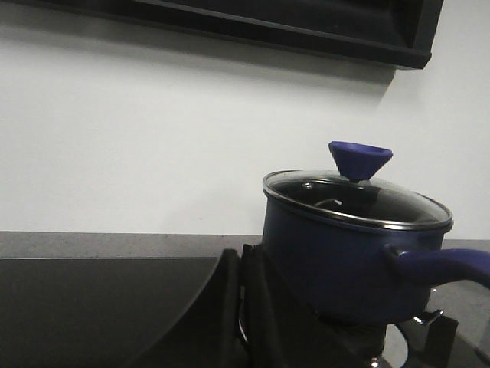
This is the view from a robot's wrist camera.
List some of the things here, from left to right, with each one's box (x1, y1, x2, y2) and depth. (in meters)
1. black range hood: [14, 0, 443, 69], 0.569 m
2. blue cooking pot: [263, 142, 490, 324], 0.286 m

